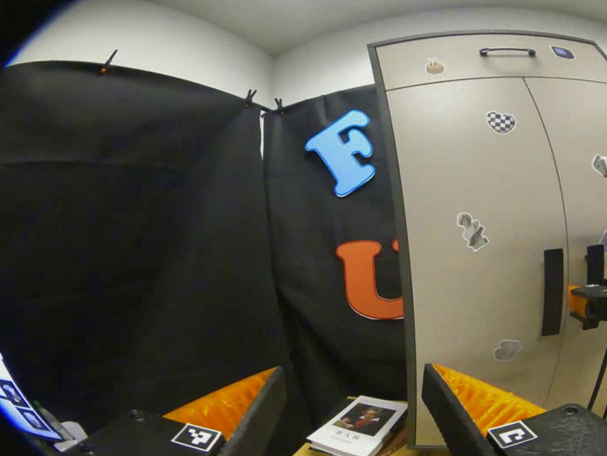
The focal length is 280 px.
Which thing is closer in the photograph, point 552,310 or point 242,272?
point 552,310

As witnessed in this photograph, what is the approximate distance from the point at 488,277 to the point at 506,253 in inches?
1.93

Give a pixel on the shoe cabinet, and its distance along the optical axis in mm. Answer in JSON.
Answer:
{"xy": [491, 221], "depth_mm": 326}

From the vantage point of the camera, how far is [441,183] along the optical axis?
36.5 centimetres

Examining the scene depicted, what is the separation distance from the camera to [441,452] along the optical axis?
37.5cm

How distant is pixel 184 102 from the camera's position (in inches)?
31.86

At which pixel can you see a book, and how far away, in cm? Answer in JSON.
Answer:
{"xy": [359, 428], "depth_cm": 47.8}

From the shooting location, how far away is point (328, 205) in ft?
3.279

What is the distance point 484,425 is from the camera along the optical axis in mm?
59

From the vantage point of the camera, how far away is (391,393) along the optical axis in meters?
0.863

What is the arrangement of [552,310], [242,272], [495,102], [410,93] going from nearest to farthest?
[552,310] < [495,102] < [410,93] < [242,272]

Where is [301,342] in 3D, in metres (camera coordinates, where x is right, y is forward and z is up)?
(-0.024, 0.996, -0.502)

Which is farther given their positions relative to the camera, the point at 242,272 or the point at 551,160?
the point at 242,272

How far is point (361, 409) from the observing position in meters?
0.560

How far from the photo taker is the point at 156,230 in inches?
28.47

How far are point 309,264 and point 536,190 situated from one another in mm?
820

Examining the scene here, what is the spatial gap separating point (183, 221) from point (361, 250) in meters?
0.597

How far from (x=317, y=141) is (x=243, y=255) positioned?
55.3 cm

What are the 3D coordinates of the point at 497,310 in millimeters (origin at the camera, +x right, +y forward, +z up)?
(282, 315, -136)
